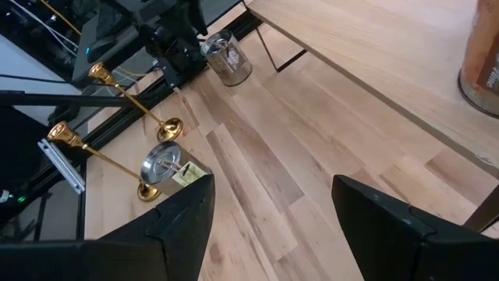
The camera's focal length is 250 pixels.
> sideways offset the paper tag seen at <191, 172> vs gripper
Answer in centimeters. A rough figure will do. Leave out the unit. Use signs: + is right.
-10
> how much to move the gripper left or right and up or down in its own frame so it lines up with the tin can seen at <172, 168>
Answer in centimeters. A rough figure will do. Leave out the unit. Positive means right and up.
-13, -11
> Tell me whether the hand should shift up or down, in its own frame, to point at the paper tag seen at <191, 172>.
down
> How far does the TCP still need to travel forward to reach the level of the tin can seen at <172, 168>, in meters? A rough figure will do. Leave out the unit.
0.23
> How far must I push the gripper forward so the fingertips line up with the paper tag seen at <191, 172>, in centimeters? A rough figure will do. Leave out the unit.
23
